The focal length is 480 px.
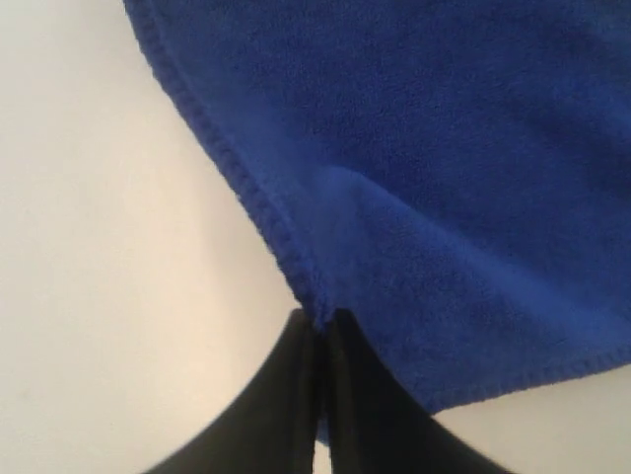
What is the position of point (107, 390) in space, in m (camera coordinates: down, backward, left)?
(0.064, -0.178, 0.075)

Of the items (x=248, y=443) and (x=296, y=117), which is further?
(x=296, y=117)

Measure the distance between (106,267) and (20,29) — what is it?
0.284ft

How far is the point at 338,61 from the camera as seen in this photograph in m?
0.154

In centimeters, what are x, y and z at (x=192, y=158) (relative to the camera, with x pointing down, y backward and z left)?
(-2.0, -17.0, 4.2)

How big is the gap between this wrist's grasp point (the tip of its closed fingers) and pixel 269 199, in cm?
4.0

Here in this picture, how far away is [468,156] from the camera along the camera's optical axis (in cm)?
15.7

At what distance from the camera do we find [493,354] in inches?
5.71

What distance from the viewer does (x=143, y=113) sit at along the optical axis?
0.169 metres

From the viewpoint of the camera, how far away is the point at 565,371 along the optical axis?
150mm

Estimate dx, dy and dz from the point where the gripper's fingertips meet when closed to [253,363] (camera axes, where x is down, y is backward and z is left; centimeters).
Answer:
(2.2, -5.8, 2.4)

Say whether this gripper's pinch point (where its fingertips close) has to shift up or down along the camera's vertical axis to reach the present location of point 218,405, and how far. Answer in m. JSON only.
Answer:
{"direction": "down", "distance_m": 0.038}

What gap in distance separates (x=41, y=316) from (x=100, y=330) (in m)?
0.021

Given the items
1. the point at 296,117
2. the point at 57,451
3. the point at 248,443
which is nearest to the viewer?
the point at 248,443

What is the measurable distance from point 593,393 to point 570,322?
0.150ft

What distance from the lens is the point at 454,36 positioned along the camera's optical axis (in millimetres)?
154

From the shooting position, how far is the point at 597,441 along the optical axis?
0.178 metres

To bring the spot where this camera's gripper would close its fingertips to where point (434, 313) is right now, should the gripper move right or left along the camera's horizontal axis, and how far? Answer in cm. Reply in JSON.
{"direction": "right", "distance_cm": 3.3}

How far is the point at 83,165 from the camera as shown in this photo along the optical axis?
171 mm

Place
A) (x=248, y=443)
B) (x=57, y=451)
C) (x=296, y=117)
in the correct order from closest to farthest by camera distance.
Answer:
1. (x=248, y=443)
2. (x=296, y=117)
3. (x=57, y=451)

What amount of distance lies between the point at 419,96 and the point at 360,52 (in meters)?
0.023

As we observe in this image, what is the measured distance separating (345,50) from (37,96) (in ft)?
0.351

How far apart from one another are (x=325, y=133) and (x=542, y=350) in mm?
93

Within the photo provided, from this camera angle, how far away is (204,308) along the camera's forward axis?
0.575 feet

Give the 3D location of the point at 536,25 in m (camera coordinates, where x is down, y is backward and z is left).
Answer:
(-0.059, -0.152, -0.069)

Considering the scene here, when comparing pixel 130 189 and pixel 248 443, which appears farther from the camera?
pixel 130 189
